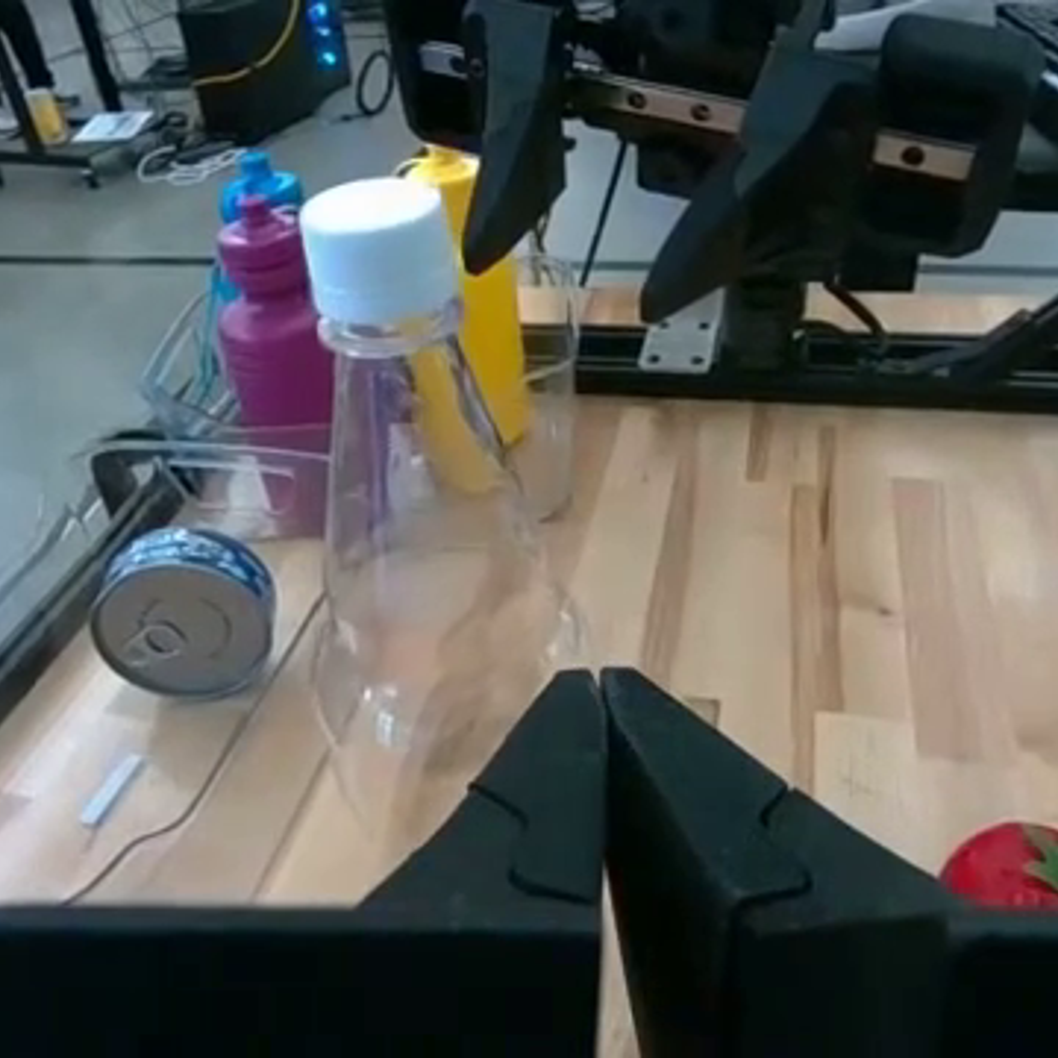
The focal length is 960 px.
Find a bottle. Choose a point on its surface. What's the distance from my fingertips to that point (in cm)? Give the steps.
Where the fingertips would meet: at (601, 704), depth: about 11.0 cm
Bottle: at (280, 365), depth: about 51.8 cm
Ahead = object depth - fingertip depth = 51.8 - 11.0 = 40.8 cm
Right of the fingertips: about -13.7 cm
Down from the fingertips: about -11.3 cm
Total distance = sqrt(ahead^2 + right^2 + down^2) = sqrt(40.8^2 + (-13.7)^2 + (-11.3)^2) = 44.5 cm
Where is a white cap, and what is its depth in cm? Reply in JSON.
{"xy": [377, 245], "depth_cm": 19.5}
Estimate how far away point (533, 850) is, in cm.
6.5
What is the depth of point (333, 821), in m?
0.42
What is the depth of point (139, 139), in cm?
412.1
